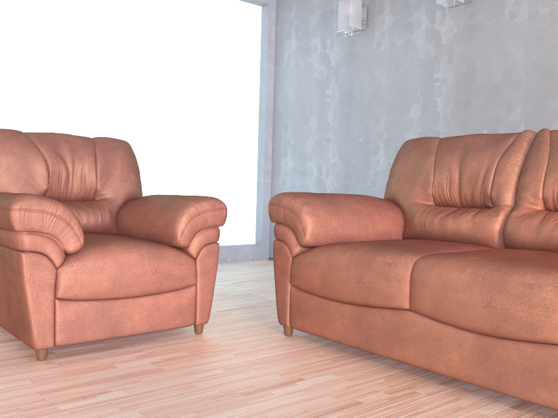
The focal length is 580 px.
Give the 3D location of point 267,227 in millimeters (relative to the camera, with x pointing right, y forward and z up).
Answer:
(-107, 5387, -177)

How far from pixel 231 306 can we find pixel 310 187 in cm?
198

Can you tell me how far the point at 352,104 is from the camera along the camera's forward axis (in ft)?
15.2

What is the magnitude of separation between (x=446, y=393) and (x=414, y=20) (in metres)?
3.00

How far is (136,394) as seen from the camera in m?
1.82

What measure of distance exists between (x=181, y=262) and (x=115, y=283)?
0.31 meters

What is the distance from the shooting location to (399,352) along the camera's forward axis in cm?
210

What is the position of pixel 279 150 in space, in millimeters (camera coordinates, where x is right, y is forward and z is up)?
(8, 5289, 534)

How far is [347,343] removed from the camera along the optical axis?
2295mm

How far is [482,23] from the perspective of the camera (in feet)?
12.4

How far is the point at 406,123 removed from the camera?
4.21 m

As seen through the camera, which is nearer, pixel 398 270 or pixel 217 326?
pixel 398 270

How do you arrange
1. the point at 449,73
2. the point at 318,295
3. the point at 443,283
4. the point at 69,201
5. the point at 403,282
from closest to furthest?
1. the point at 443,283
2. the point at 403,282
3. the point at 318,295
4. the point at 69,201
5. the point at 449,73

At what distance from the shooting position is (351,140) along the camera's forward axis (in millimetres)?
4624

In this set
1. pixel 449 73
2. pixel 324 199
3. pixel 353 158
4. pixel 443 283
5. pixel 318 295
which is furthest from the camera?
pixel 353 158

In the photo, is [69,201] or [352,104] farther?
[352,104]

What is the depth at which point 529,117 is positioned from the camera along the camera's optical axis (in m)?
3.53

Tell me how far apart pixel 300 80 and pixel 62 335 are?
348 centimetres

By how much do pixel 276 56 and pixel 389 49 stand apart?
4.31 ft

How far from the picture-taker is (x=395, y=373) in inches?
83.9

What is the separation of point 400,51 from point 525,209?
2169 millimetres

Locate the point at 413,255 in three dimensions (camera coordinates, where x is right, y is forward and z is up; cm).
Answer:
(49, 212, -17)

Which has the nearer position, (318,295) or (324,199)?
(318,295)
